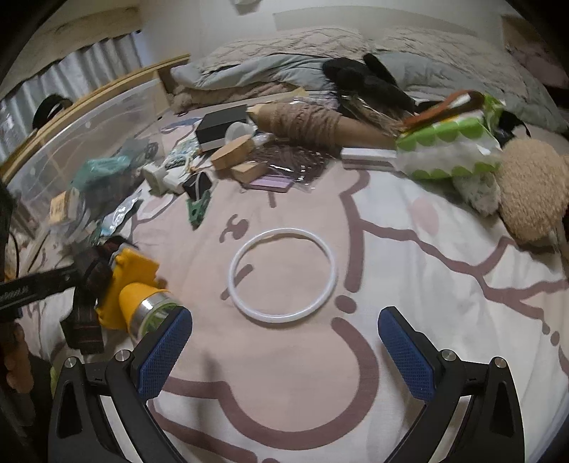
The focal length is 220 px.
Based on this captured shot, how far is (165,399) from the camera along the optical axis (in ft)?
0.329

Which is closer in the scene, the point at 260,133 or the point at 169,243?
the point at 169,243

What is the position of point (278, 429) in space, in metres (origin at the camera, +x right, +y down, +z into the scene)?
(-0.004, 0.098, 0.086)

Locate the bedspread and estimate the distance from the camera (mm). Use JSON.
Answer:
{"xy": [444, 213], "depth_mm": 167}

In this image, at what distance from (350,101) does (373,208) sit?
149 millimetres

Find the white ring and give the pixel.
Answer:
[280, 232]

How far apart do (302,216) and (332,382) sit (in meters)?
0.141

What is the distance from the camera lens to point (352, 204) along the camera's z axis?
0.637 feet

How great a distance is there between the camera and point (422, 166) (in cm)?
18.7

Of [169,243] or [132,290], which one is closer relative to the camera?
[132,290]

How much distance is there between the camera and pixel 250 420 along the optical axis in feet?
0.300

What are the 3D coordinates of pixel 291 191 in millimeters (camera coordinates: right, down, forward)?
(5, -57, 230)

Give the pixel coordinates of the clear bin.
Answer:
(89, 118)

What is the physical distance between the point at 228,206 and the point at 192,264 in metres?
0.079

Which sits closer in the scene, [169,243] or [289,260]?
[289,260]

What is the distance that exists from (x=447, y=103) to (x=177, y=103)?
1.007 meters

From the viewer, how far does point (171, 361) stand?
7.9 cm

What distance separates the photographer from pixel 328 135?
23.7 centimetres

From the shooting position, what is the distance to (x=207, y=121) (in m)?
0.349

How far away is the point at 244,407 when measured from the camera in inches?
3.86
